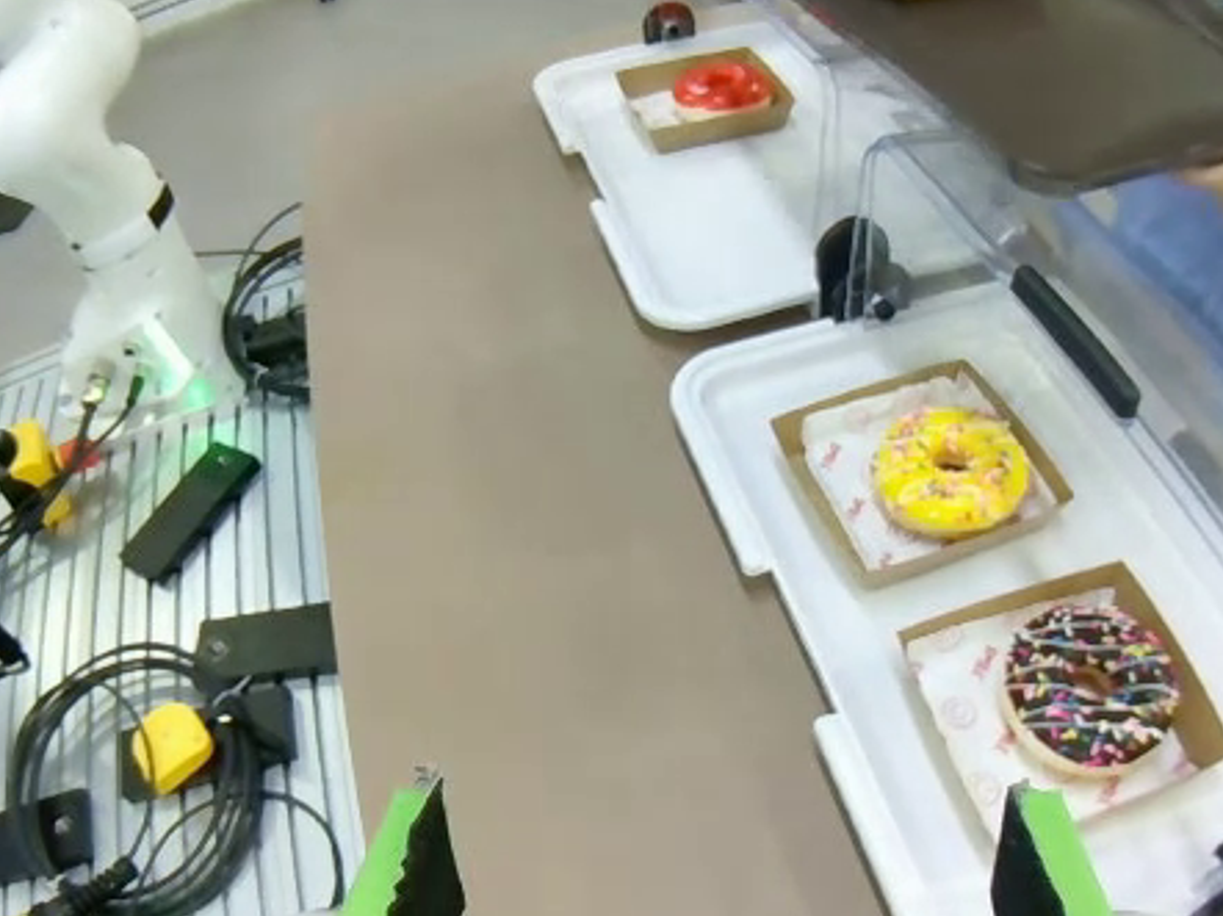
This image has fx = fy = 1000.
width of the yellow donut at pixel x=947, y=469?
1. 175 mm 2. 93 mm
2.
Okay, the yellow donut at pixel x=947, y=469 versus the sprinkled donut at pixel x=1091, y=690: which one's closer to the camera?
1. the yellow donut 2. the sprinkled donut
2.
How far into the scene is the red donut at pixel x=726, y=84, counting from the camera?
1. 874 mm 2. 1622 mm 3. 254 mm 4. 471 mm
1.
